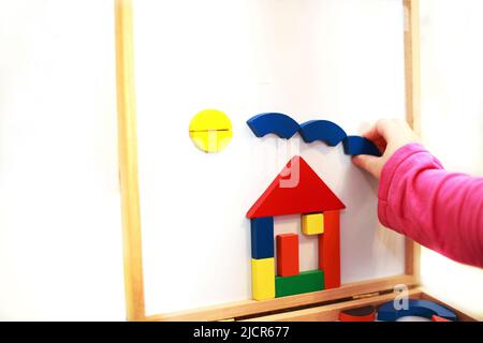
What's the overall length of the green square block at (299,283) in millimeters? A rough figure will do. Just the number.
55
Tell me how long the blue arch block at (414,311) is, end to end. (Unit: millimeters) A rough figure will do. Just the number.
84
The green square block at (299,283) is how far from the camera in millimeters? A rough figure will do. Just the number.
836
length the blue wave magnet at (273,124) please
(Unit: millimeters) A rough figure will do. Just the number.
57
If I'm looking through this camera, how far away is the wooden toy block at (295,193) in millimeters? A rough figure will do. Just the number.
830
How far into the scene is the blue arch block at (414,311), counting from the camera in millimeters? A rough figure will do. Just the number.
857
